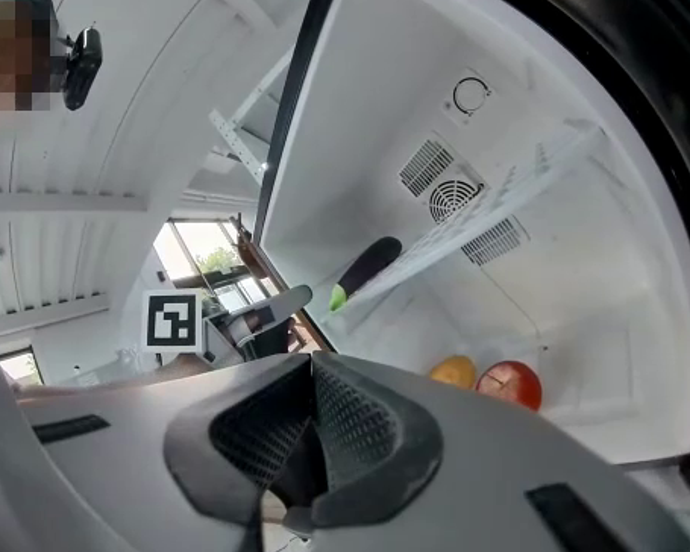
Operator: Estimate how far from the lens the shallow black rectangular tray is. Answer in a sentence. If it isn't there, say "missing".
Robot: missing
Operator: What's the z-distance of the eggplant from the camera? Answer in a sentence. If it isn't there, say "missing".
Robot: Its depth is about 34.4 centimetres.
